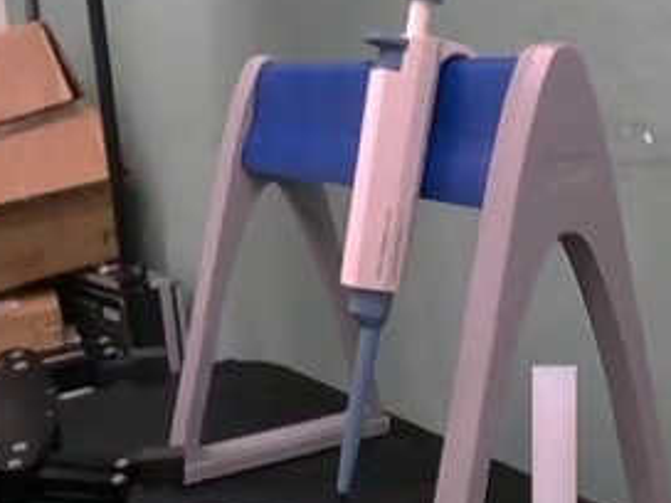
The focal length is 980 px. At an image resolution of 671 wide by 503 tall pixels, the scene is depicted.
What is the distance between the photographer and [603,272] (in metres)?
0.428

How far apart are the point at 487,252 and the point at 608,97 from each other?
505 millimetres

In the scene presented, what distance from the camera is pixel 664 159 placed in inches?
31.90

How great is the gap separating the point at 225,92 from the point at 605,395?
2.802 feet

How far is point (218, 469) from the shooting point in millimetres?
662

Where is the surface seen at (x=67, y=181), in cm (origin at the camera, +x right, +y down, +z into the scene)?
(-47.8, -12.6, 186.7)

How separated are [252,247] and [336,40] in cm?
45.6

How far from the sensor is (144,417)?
794 mm

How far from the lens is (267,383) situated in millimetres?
860

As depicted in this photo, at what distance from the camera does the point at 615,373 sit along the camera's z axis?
45.3 centimetres

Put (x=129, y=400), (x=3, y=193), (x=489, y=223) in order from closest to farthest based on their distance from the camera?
1. (x=489, y=223)
2. (x=129, y=400)
3. (x=3, y=193)

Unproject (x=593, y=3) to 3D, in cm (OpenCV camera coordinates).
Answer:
(23.1, -22.3, 85.7)

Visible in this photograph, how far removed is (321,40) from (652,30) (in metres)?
0.551

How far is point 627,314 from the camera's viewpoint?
44.1cm

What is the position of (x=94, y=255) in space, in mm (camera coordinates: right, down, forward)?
(-451, 9, 1951)

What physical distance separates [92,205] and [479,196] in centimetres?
157.4

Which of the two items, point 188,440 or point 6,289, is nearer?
point 188,440

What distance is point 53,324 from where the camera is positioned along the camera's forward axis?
1.819 meters

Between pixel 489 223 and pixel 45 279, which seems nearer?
pixel 489 223

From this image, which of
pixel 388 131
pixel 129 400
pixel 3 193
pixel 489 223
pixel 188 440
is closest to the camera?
pixel 489 223

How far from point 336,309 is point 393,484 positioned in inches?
5.34

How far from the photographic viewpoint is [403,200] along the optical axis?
0.454m

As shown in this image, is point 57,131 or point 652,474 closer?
point 652,474
